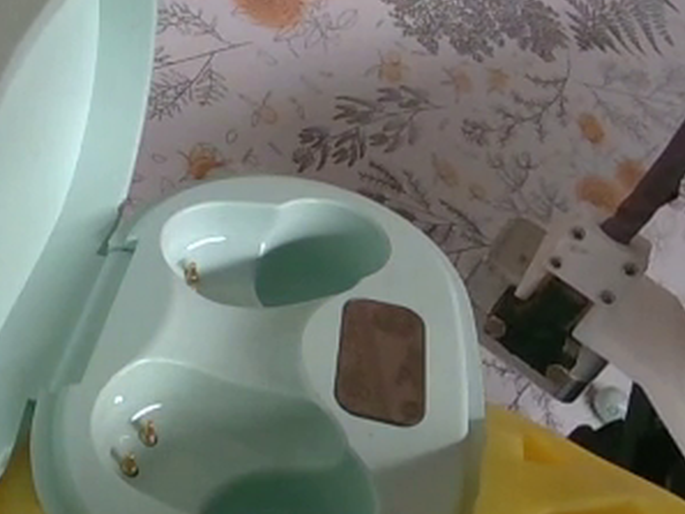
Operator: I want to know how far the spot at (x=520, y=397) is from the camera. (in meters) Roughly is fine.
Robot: roughly 0.41 m
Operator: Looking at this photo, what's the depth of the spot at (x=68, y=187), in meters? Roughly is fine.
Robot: roughly 0.10 m
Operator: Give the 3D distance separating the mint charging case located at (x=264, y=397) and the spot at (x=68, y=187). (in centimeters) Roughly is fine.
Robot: roughly 4 cm
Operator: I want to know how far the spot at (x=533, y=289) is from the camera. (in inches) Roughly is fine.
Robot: roughly 9 in
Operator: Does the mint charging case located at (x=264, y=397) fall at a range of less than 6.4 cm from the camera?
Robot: no
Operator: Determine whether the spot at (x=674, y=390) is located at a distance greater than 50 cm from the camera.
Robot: no
